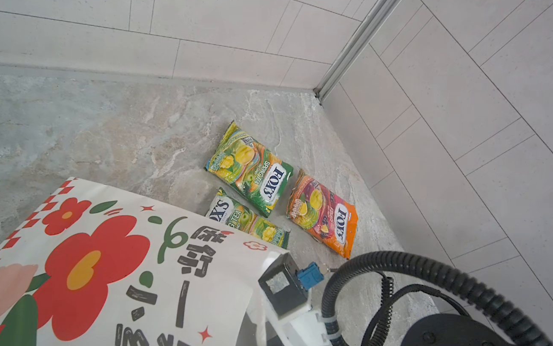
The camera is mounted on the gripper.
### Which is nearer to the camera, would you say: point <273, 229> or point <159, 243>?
point <159, 243>

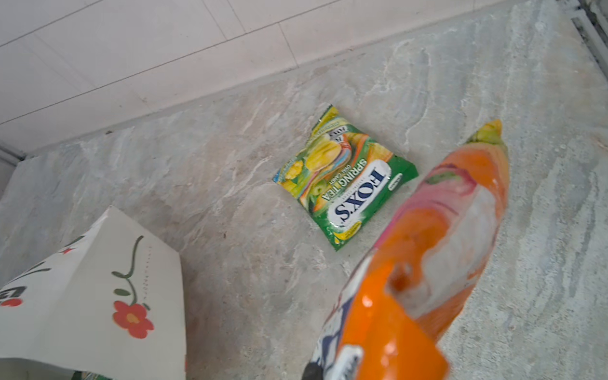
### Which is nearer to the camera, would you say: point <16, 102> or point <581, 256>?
point <581, 256>

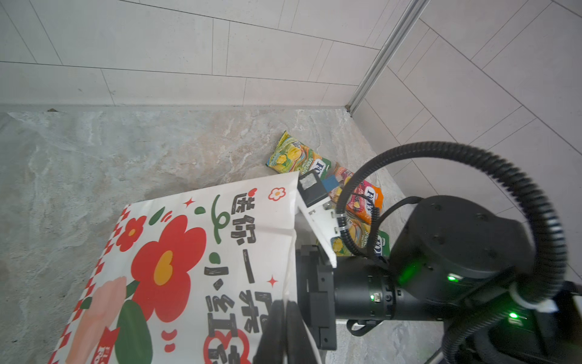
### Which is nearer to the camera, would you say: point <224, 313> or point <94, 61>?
point <224, 313>

